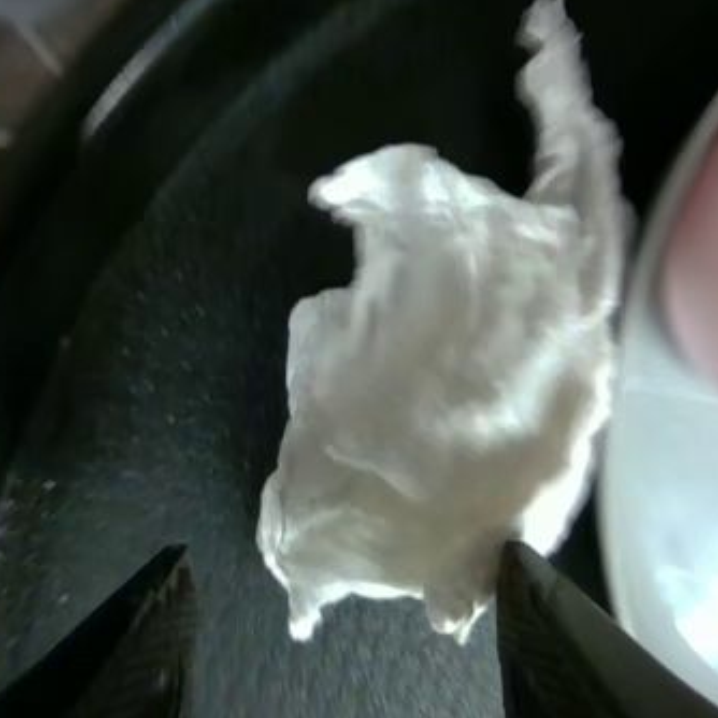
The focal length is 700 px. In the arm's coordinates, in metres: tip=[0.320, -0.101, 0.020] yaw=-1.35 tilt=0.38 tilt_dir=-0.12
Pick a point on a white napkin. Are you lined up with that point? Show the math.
White napkin: pixel (448, 353)
Going straight down, the gripper lands at: (340, 563)
Error right in the picture ≈ 0.016 m
Error up in the picture ≈ 0.030 m
Picture right, in the arm's axes = (cos(yaw), sin(yaw)) = (cos(-1.35), sin(-1.35)) = (0.219, -0.976)
Picture up, in the arm's axes = (-sin(yaw), cos(yaw)) = (0.976, 0.219)
Move = error right * picture right + error up * picture up = 0.016 * (0.219, -0.976) + 0.030 * (0.976, 0.219) = (0.033, -0.009) m
New position = tip + move = (0.320, -0.101) + (0.033, -0.009) = (0.353, -0.110) m
Length of the move = sqrt(0.033^2 + (-0.009)^2) = 0.034 m
Lined up (within 0.02 m)? 0.034 >= 0.02, so no
